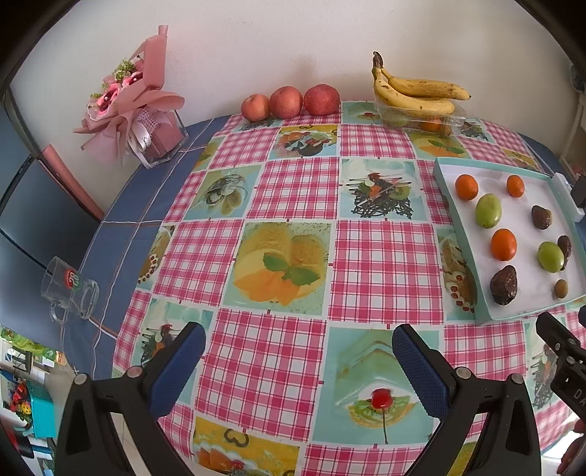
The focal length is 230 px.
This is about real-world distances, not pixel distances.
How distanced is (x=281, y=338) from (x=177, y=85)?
689 mm

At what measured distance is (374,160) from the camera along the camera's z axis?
30.7 centimetres

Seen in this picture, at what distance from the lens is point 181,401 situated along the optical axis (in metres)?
0.187

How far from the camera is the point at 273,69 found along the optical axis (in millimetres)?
394

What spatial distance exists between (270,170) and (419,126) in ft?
0.979

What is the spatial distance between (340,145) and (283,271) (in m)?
0.238

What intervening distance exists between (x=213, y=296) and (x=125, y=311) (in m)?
0.170

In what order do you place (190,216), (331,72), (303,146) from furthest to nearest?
(331,72) > (303,146) > (190,216)

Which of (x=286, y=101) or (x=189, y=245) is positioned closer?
(x=189, y=245)

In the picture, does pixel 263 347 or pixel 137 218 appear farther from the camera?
pixel 137 218

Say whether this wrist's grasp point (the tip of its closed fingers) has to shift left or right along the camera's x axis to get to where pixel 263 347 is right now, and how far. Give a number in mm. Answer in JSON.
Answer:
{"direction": "left", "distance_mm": 33}

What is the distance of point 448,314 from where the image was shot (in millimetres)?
189

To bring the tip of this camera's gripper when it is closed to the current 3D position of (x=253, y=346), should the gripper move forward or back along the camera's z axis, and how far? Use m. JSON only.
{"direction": "forward", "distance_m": 0.082}

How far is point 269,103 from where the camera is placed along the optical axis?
41.1cm

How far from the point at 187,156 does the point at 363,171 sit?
390 mm

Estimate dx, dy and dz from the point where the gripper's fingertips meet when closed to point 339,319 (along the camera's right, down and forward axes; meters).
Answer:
(0.042, 0.026, 0.081)

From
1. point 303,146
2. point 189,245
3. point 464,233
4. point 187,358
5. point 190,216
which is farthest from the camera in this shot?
point 303,146

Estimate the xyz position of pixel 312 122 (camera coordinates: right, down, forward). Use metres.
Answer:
(0.033, -0.278, 0.402)

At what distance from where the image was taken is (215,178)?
36.3cm

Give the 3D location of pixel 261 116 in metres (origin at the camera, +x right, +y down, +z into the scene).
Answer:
(-0.081, -0.322, 0.437)

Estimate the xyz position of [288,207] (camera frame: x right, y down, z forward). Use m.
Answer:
(-0.011, -0.067, 0.295)

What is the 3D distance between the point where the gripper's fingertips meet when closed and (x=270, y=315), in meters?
0.103

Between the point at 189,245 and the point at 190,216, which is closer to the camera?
the point at 189,245

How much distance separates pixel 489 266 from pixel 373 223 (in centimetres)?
16.0

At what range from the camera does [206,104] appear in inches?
19.25

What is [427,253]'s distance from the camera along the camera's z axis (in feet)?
0.740

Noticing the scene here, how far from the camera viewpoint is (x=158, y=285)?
277mm
